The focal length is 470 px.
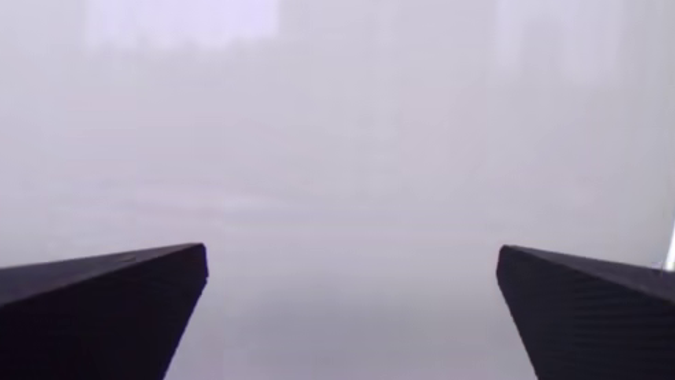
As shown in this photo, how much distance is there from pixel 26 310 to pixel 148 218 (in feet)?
1.674

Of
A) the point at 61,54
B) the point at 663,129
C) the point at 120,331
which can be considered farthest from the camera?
the point at 663,129

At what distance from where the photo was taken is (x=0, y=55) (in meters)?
0.465

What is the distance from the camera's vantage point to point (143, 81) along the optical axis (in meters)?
0.490

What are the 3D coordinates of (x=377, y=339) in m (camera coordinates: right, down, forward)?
(0.050, 0.194, 0.587)

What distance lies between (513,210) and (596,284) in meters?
0.520

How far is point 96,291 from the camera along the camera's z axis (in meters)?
0.067

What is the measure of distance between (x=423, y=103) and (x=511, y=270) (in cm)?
43.5

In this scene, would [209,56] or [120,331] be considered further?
[209,56]

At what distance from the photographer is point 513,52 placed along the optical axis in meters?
0.509

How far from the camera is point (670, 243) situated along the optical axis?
0.598 m

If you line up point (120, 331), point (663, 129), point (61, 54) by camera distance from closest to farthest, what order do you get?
point (120, 331)
point (61, 54)
point (663, 129)

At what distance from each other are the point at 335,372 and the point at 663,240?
521 millimetres

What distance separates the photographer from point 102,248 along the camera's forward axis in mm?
534

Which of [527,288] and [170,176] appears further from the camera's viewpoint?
[170,176]

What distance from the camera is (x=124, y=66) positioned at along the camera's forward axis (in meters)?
0.484

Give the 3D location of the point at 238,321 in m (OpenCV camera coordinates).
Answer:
(-0.124, 0.166, 0.567)

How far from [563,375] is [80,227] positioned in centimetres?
57.6

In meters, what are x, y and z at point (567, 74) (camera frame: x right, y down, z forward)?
(0.283, -0.137, 0.519)

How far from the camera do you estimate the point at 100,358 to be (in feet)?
0.220

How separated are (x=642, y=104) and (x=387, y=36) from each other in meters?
0.369

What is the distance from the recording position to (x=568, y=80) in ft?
1.710

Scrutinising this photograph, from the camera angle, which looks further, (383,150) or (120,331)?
(383,150)
